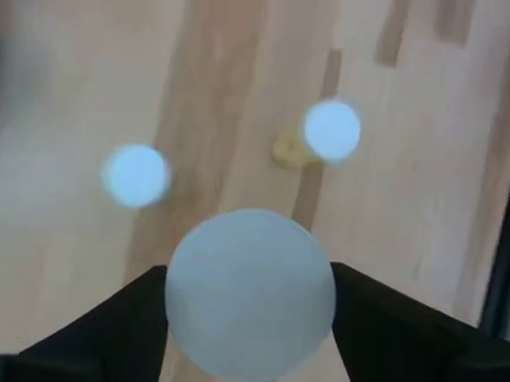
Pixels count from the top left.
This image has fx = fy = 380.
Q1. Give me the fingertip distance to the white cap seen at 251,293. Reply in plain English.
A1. The white cap seen at 251,293 sits 14 millimetres from the gripper's fingertips.

